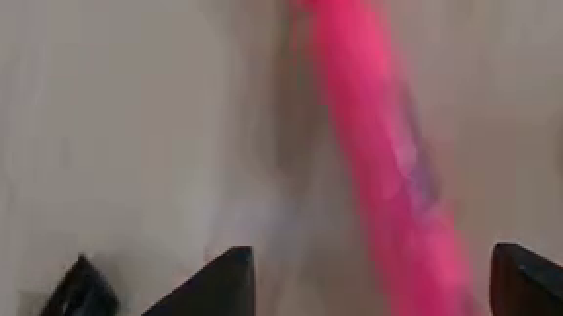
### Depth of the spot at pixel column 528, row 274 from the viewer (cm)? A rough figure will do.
around 9 centimeters

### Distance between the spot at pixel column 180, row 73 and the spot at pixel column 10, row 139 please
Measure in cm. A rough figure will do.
around 4 centimeters

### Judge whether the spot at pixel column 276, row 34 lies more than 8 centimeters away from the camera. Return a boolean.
true

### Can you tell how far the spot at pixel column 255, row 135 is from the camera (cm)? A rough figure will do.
around 15 centimeters

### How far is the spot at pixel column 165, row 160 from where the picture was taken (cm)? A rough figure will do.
around 15 centimeters

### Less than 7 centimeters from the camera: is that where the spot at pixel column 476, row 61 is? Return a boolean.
false

